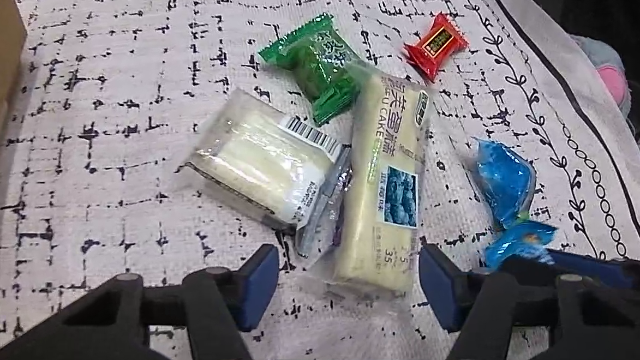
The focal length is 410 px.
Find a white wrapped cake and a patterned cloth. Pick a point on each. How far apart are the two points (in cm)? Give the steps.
White wrapped cake: pixel (263, 157), depth ≈ 19.0 cm
Patterned cloth: pixel (137, 54), depth ≈ 23.4 cm
Difference across the image ≈ 11.9 cm
Depth difference = 23.4 - 19.0 = 4.4 cm
Straight-line distance = √(difference across the image² + depth difference²) = √(11.9² + 4.4²) = 12.7 cm
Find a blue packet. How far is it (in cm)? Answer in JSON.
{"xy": [503, 179], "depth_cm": 22.6}
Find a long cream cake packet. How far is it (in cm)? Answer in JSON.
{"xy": [388, 185], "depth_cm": 20.1}
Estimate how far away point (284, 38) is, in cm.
24.6
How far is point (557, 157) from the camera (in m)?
0.271
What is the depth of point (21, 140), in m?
0.177
